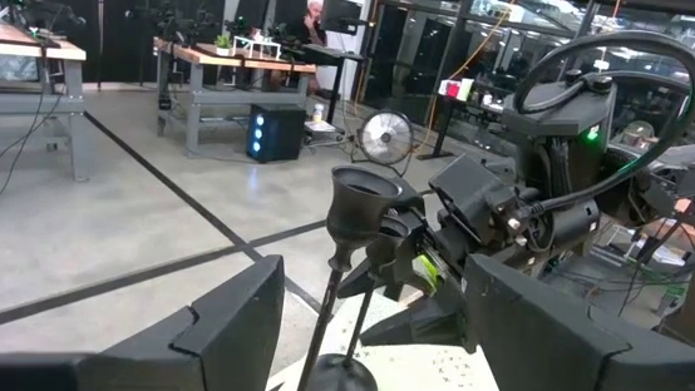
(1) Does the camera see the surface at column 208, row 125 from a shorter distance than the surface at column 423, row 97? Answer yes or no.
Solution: yes
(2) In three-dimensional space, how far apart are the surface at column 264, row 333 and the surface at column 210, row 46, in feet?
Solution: 12.3 feet
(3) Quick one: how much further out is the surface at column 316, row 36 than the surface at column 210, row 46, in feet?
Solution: 2.0 feet
